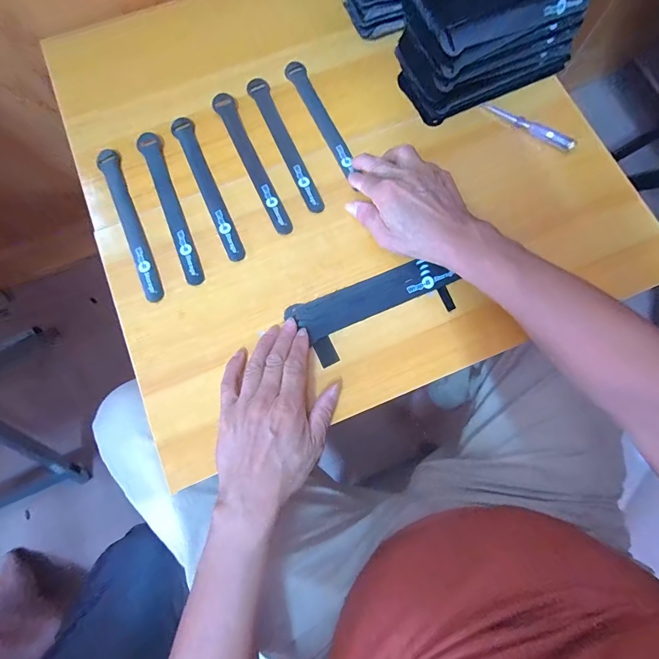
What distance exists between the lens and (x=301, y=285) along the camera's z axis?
1.332ft

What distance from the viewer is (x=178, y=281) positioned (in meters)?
0.410

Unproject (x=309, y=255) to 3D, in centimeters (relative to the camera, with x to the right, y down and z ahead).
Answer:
(-2.3, -8.2, 41.5)

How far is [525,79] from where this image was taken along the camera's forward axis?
0.466 meters

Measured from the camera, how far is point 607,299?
0.316 metres

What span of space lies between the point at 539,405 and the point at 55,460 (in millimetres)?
881

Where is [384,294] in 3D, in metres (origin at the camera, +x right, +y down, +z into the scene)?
(0.060, -0.039, 0.409)

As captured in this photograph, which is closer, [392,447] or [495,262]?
[495,262]

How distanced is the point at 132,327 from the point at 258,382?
0.154 metres

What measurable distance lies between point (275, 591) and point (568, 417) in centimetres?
36.2

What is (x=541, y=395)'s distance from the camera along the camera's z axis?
1.494ft

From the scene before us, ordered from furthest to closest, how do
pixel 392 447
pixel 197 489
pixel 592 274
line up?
pixel 392 447 > pixel 592 274 > pixel 197 489

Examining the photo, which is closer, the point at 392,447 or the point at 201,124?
the point at 201,124

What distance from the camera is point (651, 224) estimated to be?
0.431m

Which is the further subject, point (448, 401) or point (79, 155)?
point (448, 401)

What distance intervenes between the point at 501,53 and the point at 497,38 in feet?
0.068

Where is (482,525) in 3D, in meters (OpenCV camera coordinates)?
(0.137, 0.175, 0.334)

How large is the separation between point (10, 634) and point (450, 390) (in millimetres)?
900

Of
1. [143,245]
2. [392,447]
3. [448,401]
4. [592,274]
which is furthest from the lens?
[392,447]

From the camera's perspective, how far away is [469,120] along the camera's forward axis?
1.565ft

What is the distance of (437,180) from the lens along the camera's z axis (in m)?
0.371

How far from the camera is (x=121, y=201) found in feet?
1.413

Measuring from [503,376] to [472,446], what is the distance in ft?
0.327
